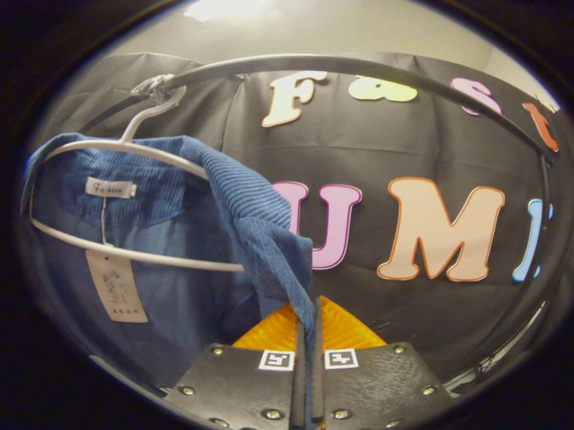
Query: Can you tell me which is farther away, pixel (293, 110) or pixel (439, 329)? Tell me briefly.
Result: pixel (293, 110)
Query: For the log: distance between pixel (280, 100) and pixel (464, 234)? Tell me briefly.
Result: It's about 82.1 cm.
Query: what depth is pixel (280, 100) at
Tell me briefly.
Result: About 64.2 cm from the camera.
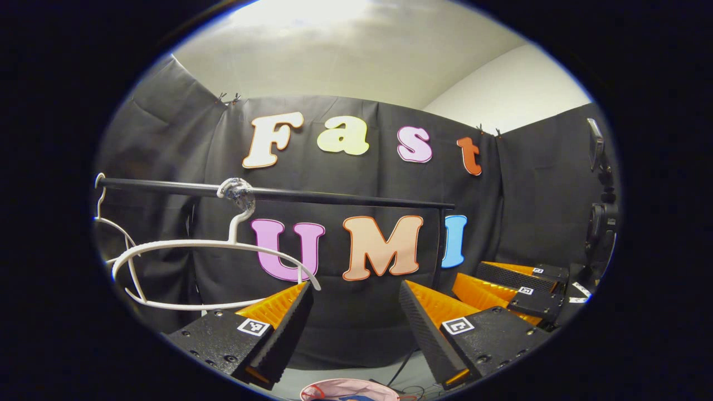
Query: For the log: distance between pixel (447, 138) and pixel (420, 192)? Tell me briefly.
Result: It's about 42.9 cm.
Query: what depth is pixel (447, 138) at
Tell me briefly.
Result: About 84.6 cm from the camera.
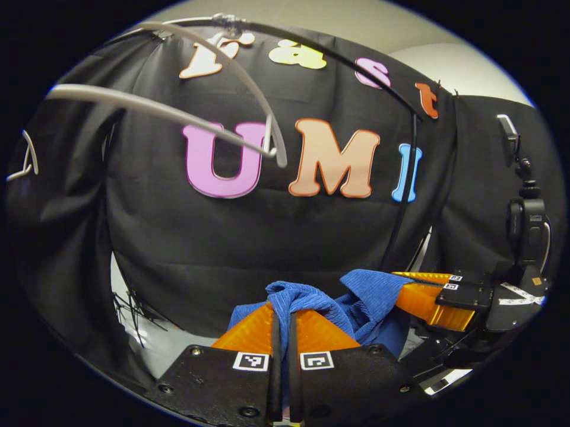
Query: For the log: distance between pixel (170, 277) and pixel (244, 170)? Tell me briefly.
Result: It's about 60.5 cm.
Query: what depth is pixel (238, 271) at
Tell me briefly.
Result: About 73.3 cm from the camera.
